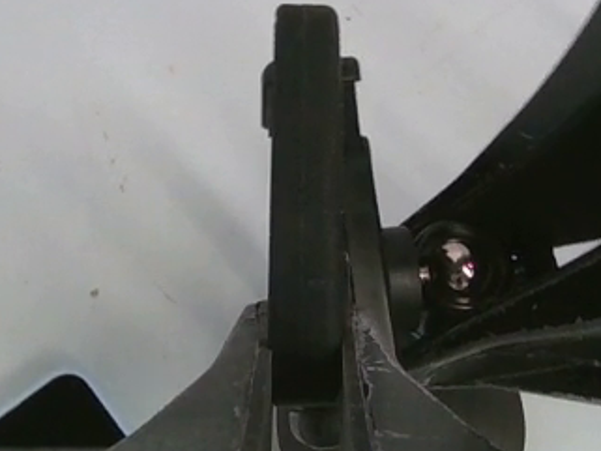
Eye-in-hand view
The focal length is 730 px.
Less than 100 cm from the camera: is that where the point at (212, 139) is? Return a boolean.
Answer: True
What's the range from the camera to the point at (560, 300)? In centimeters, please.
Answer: ~16.6 cm
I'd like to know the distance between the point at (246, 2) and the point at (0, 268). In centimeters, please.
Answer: ~20.7 cm
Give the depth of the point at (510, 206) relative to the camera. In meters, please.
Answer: ~0.184 m
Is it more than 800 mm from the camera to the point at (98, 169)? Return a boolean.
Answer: False
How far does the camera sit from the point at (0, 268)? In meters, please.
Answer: ~0.363 m
